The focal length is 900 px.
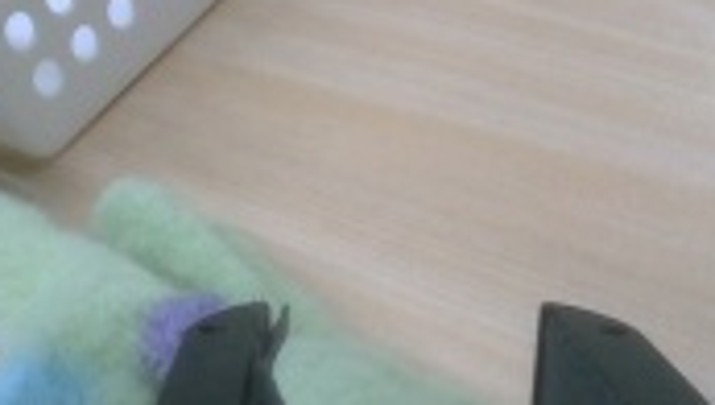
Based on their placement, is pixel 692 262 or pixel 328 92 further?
pixel 328 92

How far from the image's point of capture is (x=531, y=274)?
19.0cm

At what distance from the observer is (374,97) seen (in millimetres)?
242

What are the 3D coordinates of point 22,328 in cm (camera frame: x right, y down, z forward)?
(-5.8, 2.2, 15.2)

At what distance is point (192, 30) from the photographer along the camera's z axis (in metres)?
0.284

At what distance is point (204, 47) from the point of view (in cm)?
27.6

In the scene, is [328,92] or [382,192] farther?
[328,92]

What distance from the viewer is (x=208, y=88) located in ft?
0.861

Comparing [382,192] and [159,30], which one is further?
[159,30]

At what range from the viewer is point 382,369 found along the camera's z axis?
16.2 centimetres

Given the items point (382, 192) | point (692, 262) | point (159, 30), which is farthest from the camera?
point (159, 30)

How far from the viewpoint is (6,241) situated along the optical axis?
0.539 ft

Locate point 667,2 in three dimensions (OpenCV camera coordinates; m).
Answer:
(0.078, -0.050, 0.239)

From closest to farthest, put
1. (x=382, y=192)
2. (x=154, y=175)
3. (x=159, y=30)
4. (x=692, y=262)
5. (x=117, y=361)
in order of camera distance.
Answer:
(x=117, y=361), (x=692, y=262), (x=382, y=192), (x=154, y=175), (x=159, y=30)

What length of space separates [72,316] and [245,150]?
0.312ft

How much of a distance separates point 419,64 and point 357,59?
18 millimetres

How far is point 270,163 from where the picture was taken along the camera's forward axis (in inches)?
9.21

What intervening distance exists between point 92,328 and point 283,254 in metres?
0.067

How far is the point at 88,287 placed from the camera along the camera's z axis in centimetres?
15.7

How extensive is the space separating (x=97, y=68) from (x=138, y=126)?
0.064ft

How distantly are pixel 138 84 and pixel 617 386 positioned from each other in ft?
0.713

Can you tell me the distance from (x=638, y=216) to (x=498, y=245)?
0.098 feet

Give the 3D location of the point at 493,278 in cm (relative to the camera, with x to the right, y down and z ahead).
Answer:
(2.9, 1.7, 19.1)
